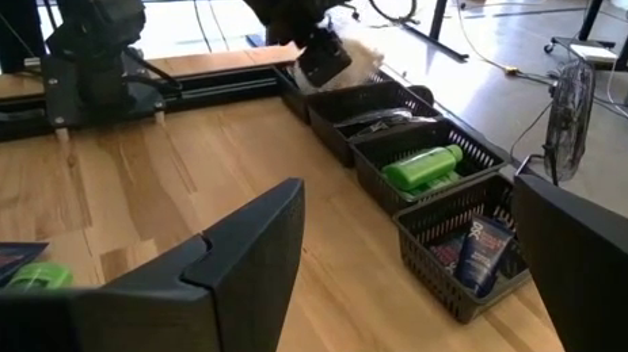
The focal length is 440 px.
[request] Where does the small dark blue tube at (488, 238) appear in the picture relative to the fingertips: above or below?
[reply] below
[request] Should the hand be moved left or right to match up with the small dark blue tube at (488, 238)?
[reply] right
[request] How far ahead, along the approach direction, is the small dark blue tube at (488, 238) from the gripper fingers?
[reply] 26.0 centimeters
